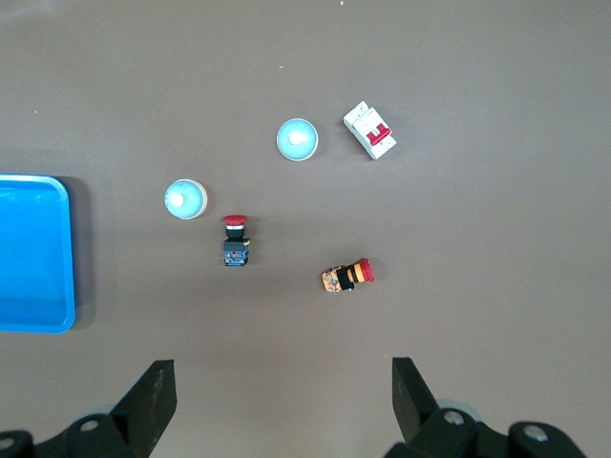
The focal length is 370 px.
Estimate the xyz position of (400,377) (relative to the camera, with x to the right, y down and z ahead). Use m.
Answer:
(0.034, 0.054, 0.135)

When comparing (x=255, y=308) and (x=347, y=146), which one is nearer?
(x=347, y=146)

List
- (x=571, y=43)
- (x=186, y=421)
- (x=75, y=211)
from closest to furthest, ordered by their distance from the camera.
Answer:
(x=571, y=43) → (x=75, y=211) → (x=186, y=421)

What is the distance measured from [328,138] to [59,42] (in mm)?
450

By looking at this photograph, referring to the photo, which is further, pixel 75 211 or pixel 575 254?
pixel 75 211

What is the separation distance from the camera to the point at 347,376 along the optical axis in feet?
2.053

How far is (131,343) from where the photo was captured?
2.100ft

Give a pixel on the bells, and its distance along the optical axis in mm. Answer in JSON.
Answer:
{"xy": [183, 199], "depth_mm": 557}

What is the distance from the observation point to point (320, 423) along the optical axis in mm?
641

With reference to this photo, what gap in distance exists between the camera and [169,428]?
2.166ft

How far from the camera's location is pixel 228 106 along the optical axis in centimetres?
57.5

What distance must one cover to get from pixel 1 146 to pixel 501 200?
812mm

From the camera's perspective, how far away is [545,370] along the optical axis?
604mm

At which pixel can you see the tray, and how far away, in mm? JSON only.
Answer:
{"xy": [33, 252], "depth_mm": 623}

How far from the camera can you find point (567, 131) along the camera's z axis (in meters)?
0.550

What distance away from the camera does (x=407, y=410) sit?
0.125 m

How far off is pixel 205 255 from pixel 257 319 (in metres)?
0.137

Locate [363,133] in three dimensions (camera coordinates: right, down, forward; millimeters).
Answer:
(76, -134, 507)

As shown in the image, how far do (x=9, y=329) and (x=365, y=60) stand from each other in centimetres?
72.3
